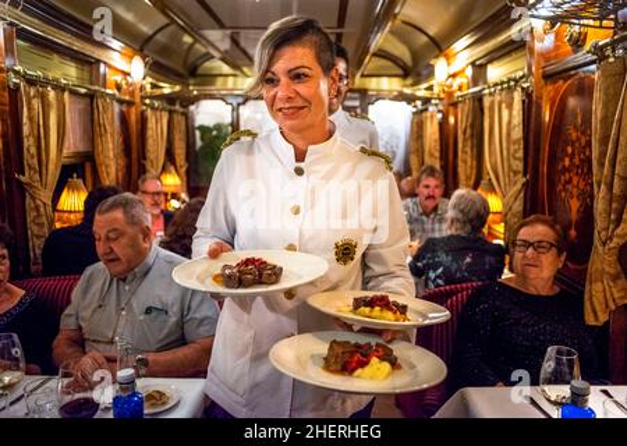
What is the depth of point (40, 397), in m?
0.81
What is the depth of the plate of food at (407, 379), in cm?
68.3
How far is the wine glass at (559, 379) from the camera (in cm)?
87.5
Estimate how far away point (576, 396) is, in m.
0.75
